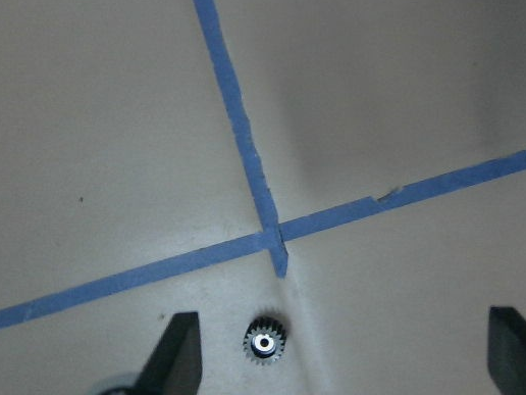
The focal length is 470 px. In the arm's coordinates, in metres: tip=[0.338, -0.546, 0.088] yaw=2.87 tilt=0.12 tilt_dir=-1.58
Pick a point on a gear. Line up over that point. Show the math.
Gear: at (264, 343)
Going straight down, the gripper lands at: (334, 259)
Gap right in the image ~ -0.037 m
Gap up in the image ~ -0.045 m
Image right, in the arm's axes = (cos(yaw), sin(yaw)) = (cos(2.87), sin(2.87)) = (-0.963, 0.268)
Image up, in the arm's axes = (-sin(yaw), cos(yaw)) = (-0.268, -0.963)
Move = gap right * image right + gap up * image up = -0.037 * (-0.963, 0.268) + (-0.045) * (-0.268, -0.963) = (0.048, 0.033) m
New position = tip + move = (0.338, -0.546) + (0.048, 0.033) = (0.386, -0.513) m
Distance to move = sqrt(0.048**2 + 0.033**2) = 0.058 m
Lined up already (within 0.02 m)? 0.058 >= 0.02, so no
